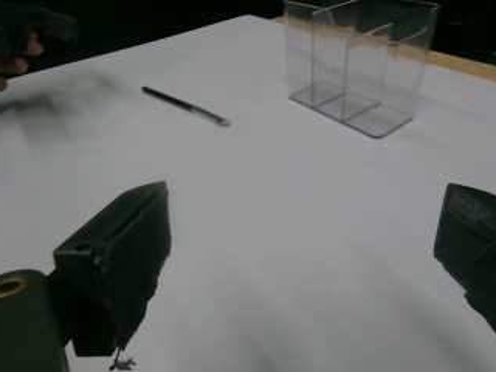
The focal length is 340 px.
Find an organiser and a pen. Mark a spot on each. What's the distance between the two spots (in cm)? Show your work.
Organiser: pixel (357, 41), depth ≈ 27.2 cm
Pen: pixel (152, 92), depth ≈ 41.2 cm
Offset across the image ≈ 21.4 cm
Depth offset = 41.2 - 27.2 = 14.0 cm
Straight-line distance = sqrt(offset across the image^2 + depth offset^2) = sqrt(21.4^2 + 14.0^2) = 25.6 cm
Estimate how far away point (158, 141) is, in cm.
33.3
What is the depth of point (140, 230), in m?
0.08
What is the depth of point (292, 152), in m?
0.30
